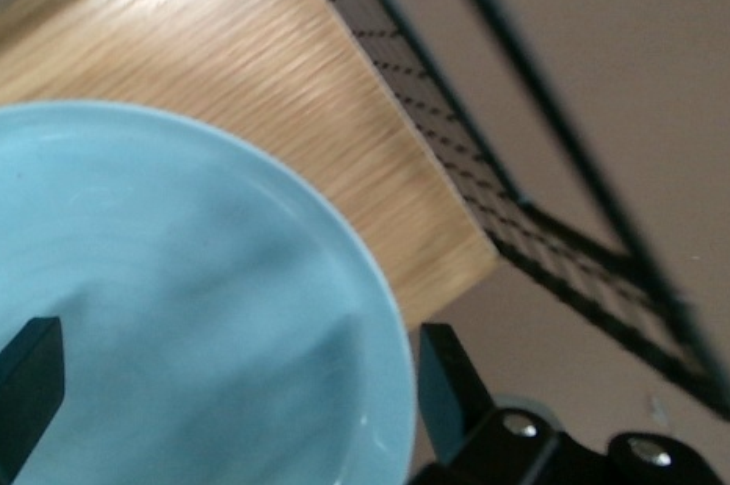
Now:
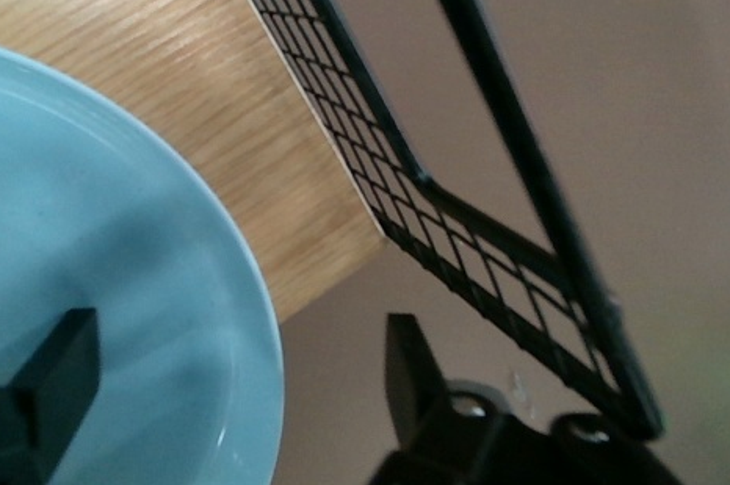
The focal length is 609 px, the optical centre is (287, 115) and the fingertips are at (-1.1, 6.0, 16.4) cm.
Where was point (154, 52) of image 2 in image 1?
[289, 106]
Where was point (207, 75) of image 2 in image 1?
[333, 122]
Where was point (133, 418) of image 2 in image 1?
[284, 406]
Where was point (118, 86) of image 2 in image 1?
[262, 136]
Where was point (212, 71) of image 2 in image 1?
[337, 118]
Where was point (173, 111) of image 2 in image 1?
[307, 154]
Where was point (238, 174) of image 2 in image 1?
[365, 203]
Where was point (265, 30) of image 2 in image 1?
[379, 80]
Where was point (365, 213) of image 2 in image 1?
[477, 234]
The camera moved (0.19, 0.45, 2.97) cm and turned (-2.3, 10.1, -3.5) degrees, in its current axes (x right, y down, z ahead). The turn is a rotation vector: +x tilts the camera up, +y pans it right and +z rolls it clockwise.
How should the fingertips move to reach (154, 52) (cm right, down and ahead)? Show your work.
Match in image 1: (289, 106)
Lens distortion: small
With the camera's turn undone = (289, 106) rotated by (2.3, -10.1, 3.5) degrees = (182, 78)
Disparity in x = 182 - 154 = 28 px
Pixels from centre = 182 - 287 = -105 px
Depth = (focal length * move right - pixels from centre * move ahead) / disparity = (609 * 0.19 - (-105) * 2.97) / 28 = (115.71 - (-311.85)) / 28 = 427.56 / 28 = 15.3 cm
Right of the camera = (x - centre x) * depth / focal length = (154 - 287) * 15.3 / 609 = -3.3 cm
Down from the camera = (y - centre y) * depth / focal length = (52 - 115) * 15.3 / 609 = -1.6 cm
From the fingertips = (right, down, depth) - fingertips = (-3.3, -1.6, 15.3) - (-1.1, 6.0, 16.4) = (-2.2, -7.6, -1.1) cm
Would closing now pinch that exact spot? no
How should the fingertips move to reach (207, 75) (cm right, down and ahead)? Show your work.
Match in image 1: (333, 122)
Lens distortion: small
With the camera's turn undone = (333, 122) rotated by (2.3, -10.1, 3.5) degrees = (226, 97)
Disparity in y = 97 - 75 = 22 px
Pixels from centre = 97 - 115 = -18 px
Depth = (focal length * move down - pixels from centre * move ahead) / disparity = (609 * 0.45 - (-18) * 2.97) / 22 = (274.05 - (-53.46)) / 22 = 327.51 / 22 = 14.9 cm
Right of the camera = (x - centre x) * depth / focal length = (207 - 287) * 14.9 / 609 = -2.0 cm
Down from the camera = (y - centre y) * depth / focal length = (75 - 115) * 14.9 / 609 = -1.0 cm
From the fingertips = (right, down, depth) - fingertips = (-2.0, -1.0, 14.9) - (-1.1, 6.0, 16.4) = (-0.9, -7.0, -1.5) cm
Would closing now pinch that exact spot? no
